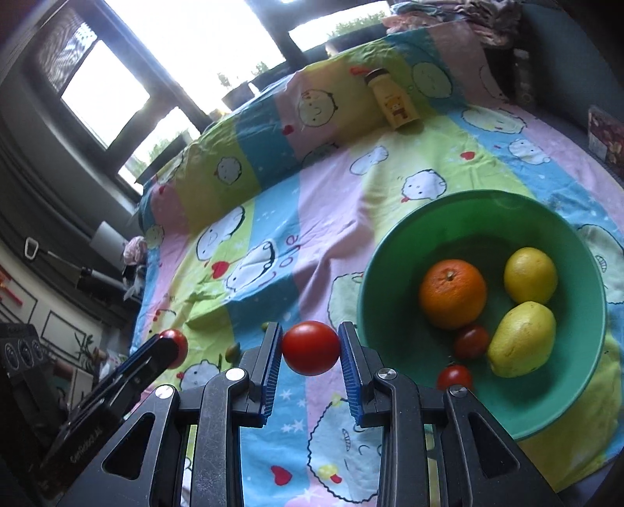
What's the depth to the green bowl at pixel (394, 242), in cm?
It's 20.1 cm away.
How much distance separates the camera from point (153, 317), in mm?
491 mm, roughly.
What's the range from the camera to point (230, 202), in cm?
Estimated at 60.0 cm.
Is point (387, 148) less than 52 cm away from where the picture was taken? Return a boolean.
true
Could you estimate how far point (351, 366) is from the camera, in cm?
Estimated at 8.8 cm.
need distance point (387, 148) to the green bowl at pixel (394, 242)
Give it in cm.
Straight line: 28.0 cm.
